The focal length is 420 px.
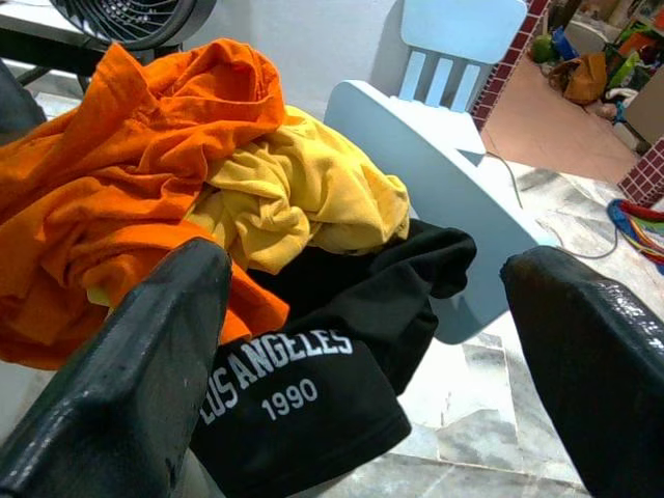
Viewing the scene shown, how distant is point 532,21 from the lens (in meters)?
1.309

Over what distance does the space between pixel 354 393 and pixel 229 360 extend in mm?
91

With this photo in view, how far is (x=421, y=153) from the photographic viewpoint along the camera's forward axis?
0.496 m

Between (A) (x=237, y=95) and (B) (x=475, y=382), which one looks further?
(B) (x=475, y=382)

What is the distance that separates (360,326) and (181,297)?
0.268m

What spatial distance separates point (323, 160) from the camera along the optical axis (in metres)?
0.327

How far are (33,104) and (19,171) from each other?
0.504 metres

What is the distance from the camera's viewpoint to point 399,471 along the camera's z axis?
0.866 m

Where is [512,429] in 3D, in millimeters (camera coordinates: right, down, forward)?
(430, 438, 993)

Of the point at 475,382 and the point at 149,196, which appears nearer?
the point at 149,196

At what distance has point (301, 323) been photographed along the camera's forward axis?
1.059 feet

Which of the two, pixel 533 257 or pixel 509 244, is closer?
pixel 533 257

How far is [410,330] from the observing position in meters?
0.352

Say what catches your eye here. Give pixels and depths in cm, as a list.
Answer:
- black shirt (311, 383): 29.8 cm

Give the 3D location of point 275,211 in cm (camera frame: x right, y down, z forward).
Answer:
(-3.7, -2.2, 28.4)

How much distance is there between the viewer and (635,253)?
161.2 centimetres

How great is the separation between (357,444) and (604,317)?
0.841ft

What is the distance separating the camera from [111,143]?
0.272 meters
